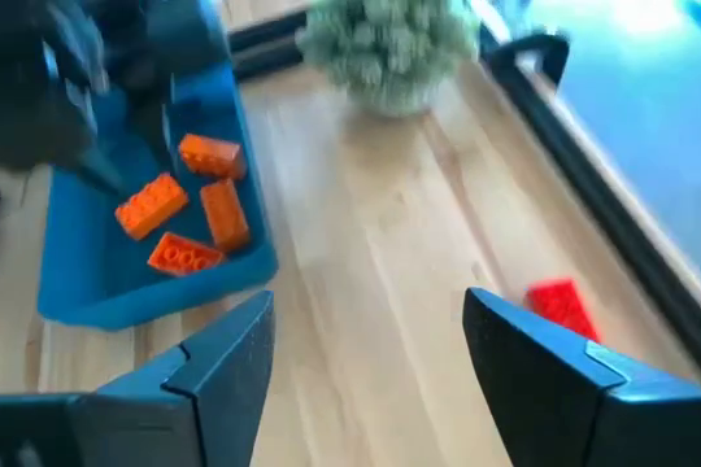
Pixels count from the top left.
If a finger tracing straight across the picture must touch the fuzzy green plant @ <387, 46> before the orange brick @ <220, 200>, does it start from the right or left?
Right

If a sideways scanning beam hits the fuzzy green plant @ <387, 46> after the orange studded block @ <160, 200>, is it travelling toward the right or left?
Right

